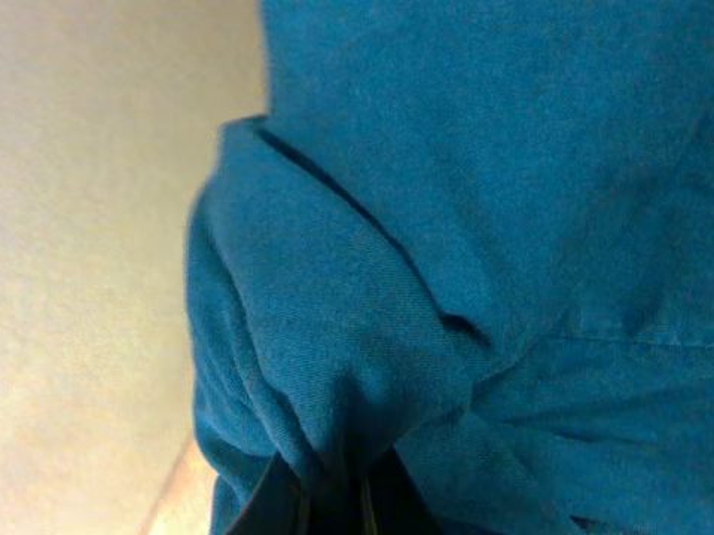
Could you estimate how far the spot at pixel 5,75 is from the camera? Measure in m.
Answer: Roughly 0.167 m from the viewpoint.
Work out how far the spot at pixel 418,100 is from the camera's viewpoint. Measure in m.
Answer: Estimated at 0.134 m.
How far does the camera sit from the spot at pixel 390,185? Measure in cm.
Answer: Maybe 13.2 cm.
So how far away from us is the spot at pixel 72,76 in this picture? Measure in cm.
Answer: I'd estimate 18.3 cm.
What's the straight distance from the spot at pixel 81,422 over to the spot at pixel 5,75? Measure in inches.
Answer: Close to 7.2 in.
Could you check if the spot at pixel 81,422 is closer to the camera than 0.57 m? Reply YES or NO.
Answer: YES
